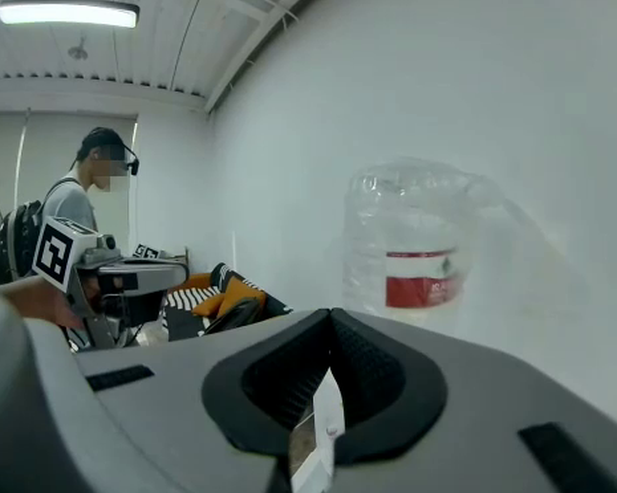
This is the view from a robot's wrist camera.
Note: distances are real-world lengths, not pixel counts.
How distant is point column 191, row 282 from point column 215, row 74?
2.26 m
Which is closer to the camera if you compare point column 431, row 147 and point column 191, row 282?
Point column 431, row 147
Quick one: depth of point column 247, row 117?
1.42 m
